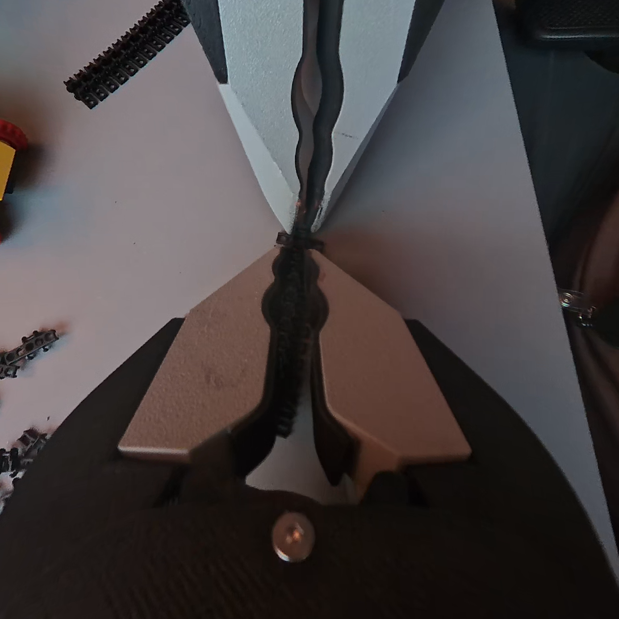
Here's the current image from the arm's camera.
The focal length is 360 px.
distance camera to the surface at (311, 253) ... 125 mm.
sensor-to-surface at (593, 495) distance ... 143 mm.
depth reading for the surface at (561, 150) ... 285 mm.
the surface at (208, 300) depth value ... 102 mm.
